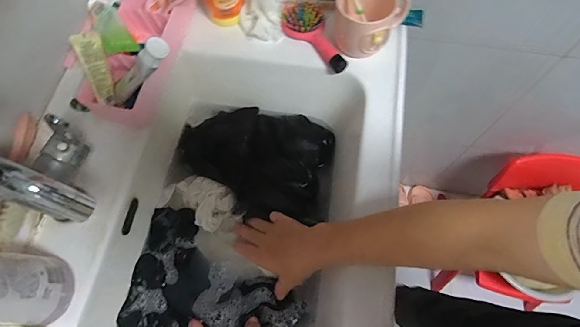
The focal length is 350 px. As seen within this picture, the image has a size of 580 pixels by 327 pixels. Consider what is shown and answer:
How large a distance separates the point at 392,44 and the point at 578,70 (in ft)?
1.34

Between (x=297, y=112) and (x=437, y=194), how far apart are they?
927 mm

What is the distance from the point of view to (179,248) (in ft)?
1.79

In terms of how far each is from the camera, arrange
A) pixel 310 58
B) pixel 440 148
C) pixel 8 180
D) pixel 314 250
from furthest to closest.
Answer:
pixel 440 148, pixel 310 58, pixel 314 250, pixel 8 180

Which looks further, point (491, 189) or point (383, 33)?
point (491, 189)

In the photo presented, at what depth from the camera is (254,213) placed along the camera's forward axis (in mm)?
545

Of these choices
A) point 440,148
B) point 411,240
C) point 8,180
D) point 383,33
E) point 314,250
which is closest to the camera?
point 8,180

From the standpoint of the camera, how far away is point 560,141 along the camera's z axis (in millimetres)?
986

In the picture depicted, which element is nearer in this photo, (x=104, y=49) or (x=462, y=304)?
(x=104, y=49)

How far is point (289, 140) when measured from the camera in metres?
0.57

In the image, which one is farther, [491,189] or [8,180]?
[491,189]

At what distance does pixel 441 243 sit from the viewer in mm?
337

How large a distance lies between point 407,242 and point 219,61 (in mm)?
406

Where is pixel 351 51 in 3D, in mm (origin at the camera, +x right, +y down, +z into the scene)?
(97, -174, 526)

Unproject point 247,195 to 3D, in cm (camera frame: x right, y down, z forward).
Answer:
(-6.5, 4.9, 54.0)

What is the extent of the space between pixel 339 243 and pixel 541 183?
0.80 metres

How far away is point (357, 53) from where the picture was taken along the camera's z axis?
52.4 centimetres

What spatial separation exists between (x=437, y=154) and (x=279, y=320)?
88.2cm

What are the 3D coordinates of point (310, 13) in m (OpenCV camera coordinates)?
(0.033, -0.238, 0.540)

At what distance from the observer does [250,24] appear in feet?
1.88

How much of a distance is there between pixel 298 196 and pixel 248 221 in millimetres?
88

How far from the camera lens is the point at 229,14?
0.55 m

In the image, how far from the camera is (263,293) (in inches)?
20.26
